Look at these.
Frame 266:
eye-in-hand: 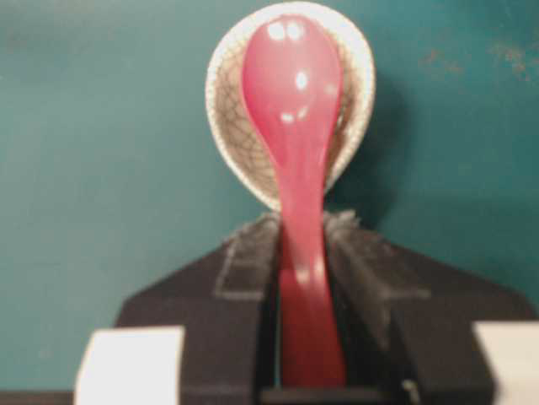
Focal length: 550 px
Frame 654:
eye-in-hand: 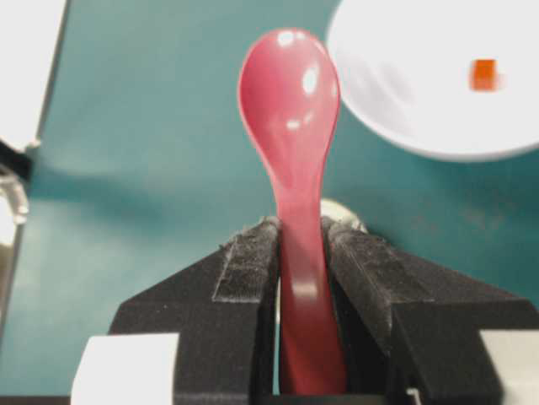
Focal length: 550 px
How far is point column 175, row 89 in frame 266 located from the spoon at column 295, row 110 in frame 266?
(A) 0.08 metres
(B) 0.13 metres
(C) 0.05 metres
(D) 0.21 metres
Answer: A
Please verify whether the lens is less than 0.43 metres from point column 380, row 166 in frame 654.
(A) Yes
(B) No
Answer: A
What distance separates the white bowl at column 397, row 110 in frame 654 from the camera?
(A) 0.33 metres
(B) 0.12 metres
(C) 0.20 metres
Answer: A
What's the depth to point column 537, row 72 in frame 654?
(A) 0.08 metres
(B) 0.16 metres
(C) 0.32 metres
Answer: C
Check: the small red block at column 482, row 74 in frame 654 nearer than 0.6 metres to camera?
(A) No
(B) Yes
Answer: B
